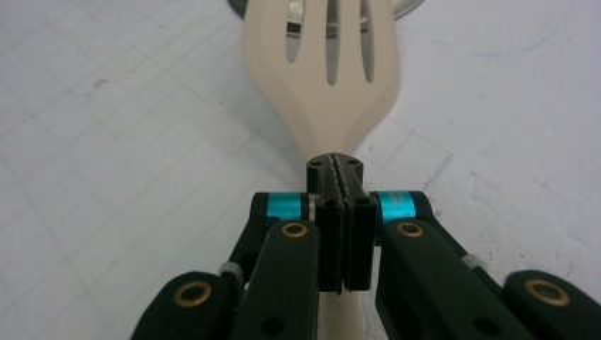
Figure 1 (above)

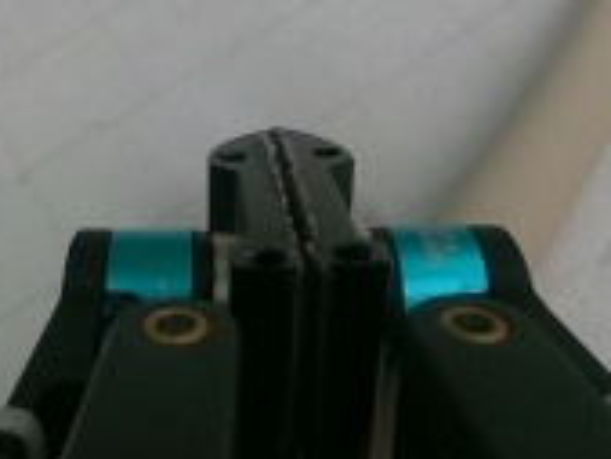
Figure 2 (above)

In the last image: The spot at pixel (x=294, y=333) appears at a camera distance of 7.6cm.
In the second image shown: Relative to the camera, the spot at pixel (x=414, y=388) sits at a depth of 7.0cm.
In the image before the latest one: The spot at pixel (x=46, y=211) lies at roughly 14.5cm from the camera.
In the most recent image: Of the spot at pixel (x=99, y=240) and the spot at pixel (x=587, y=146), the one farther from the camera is the spot at pixel (x=587, y=146).
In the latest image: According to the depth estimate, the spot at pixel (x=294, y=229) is 8.2cm from the camera.
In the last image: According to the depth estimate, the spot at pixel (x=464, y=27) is 12.8cm from the camera.
